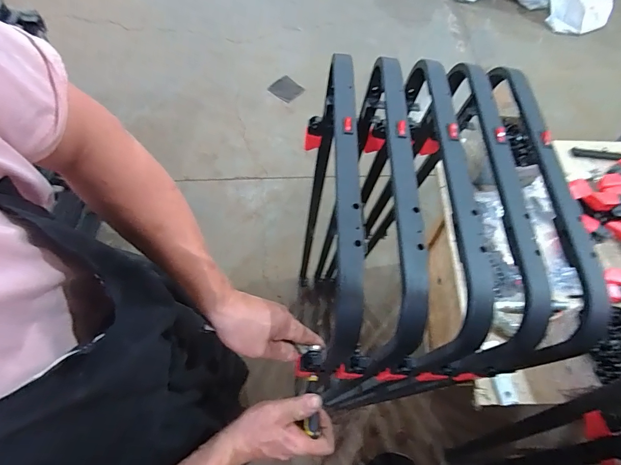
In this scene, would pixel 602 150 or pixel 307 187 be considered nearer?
pixel 602 150

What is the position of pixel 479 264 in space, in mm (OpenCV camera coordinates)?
(200, 38, 425)

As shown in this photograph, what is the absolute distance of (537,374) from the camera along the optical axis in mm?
632

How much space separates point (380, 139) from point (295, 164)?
1104 millimetres

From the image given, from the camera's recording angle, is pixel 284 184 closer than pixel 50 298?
No

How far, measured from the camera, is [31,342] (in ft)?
0.98

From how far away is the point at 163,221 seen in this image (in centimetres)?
43.1

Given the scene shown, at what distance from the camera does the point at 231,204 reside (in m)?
1.75

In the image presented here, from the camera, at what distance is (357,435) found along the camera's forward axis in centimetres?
124.9

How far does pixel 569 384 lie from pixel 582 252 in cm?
31.3

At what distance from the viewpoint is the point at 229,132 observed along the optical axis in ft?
6.30

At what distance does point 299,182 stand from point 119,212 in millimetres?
1414

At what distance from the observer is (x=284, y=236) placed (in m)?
1.68

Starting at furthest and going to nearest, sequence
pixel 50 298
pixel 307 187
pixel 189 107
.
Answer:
pixel 189 107, pixel 307 187, pixel 50 298

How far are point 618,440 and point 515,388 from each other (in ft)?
0.49

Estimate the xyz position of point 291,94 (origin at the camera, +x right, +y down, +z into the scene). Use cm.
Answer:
(-10.5, -77.6, 207.6)

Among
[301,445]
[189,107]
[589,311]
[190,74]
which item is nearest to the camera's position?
[589,311]

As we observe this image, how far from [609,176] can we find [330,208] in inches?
41.62

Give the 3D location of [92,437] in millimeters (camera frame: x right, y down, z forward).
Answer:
(-182, 172, 321)

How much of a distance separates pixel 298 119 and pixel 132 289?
1.82 m

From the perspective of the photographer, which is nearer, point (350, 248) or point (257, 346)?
point (350, 248)

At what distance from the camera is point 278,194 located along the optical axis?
5.817 feet

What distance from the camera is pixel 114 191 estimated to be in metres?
0.41
